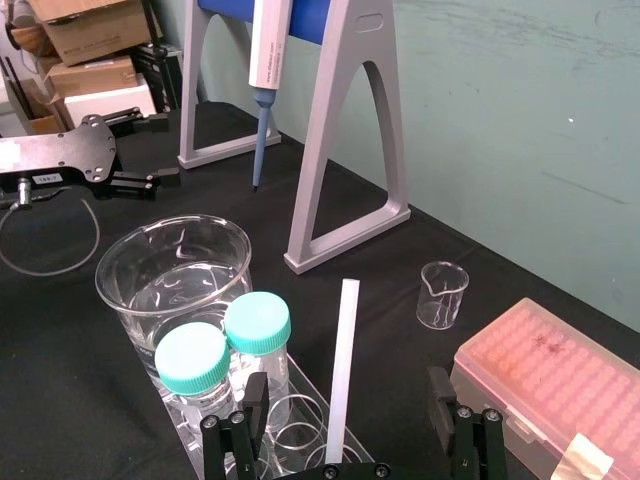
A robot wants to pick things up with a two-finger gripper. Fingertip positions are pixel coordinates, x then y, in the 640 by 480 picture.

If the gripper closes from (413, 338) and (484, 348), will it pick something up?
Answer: No

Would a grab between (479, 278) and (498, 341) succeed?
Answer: No

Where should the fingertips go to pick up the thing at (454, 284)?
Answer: [[405, 291], [473, 309]]

